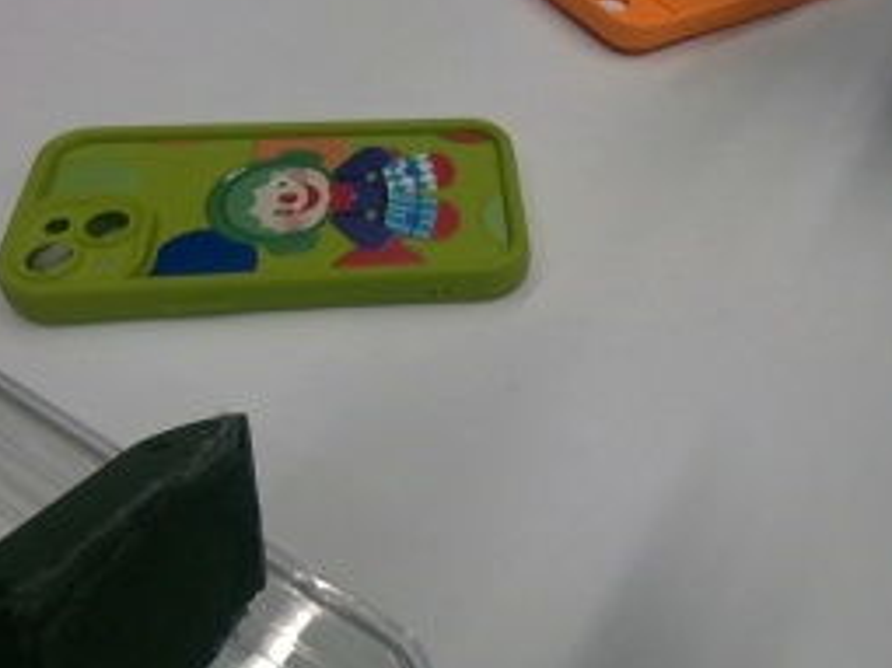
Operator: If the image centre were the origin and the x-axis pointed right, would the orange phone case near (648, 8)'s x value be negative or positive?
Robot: positive
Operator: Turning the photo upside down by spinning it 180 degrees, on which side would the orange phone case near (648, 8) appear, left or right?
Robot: left
